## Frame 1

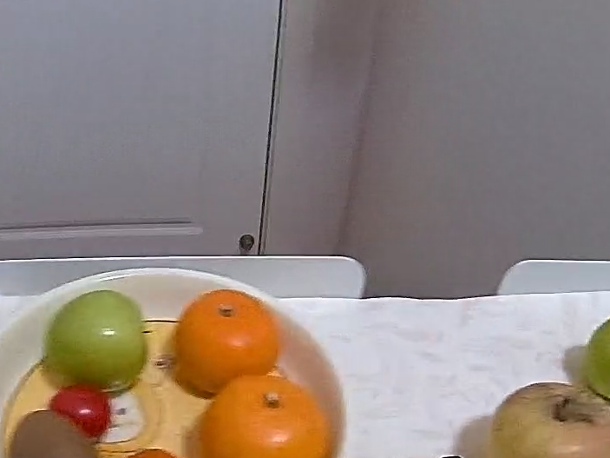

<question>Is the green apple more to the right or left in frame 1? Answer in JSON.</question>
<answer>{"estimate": "left"}</answer>
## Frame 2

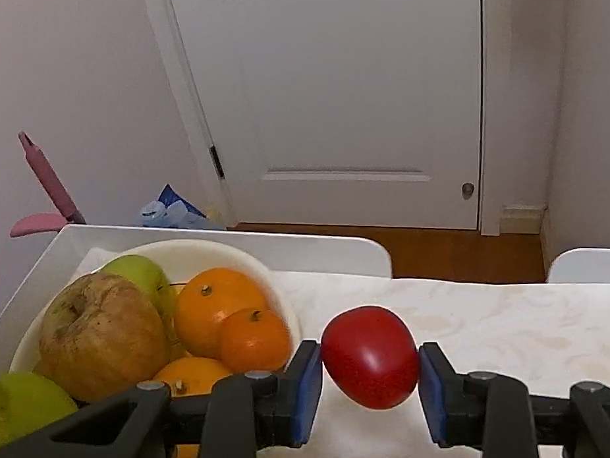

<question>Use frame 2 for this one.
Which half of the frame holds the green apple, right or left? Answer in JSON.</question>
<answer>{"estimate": "left"}</answer>
